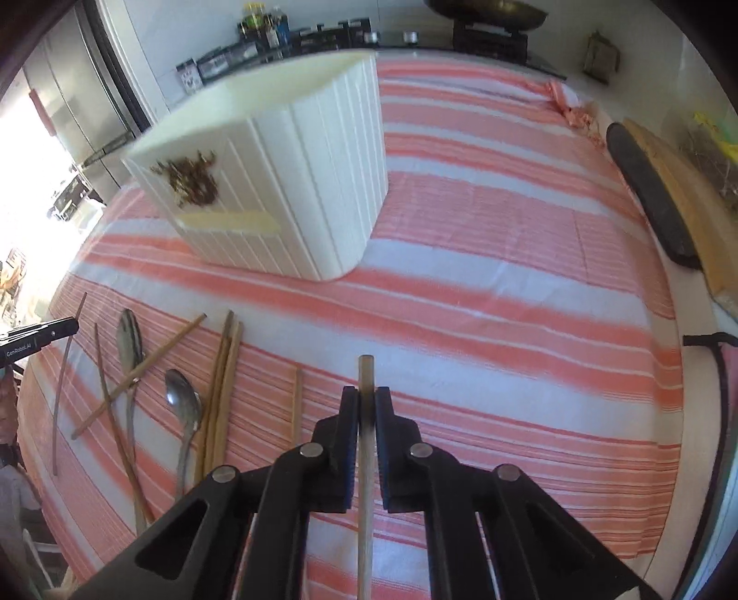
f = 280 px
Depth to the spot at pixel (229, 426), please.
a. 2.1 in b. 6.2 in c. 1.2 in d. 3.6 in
b
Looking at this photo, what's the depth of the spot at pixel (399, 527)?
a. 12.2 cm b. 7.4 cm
a
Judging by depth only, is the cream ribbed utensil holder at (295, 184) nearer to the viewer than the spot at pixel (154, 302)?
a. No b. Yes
b
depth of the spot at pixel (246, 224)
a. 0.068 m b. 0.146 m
b
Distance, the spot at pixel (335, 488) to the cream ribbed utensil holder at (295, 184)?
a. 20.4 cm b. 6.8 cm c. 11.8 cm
c
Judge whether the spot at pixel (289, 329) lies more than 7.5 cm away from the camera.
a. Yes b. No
a
